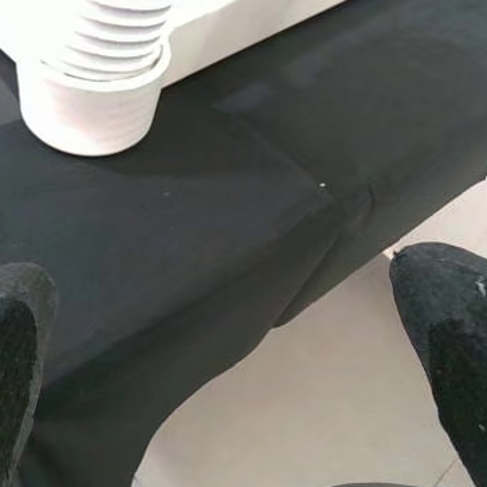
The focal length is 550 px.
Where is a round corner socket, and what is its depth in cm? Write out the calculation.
Position in the image: (82, 117)
Edges: (21, 114), (160, 93)
Size in the image = √((160 - 21)² + (114 - 93)²) = 141 px
Physical size ≈ 6.1 cm
Depth = focal length × physical size / size in the image = 550 × 6.1 / 141 = 23.8 cm
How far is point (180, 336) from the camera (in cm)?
22.2
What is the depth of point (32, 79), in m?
0.22
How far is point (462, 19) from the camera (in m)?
0.41
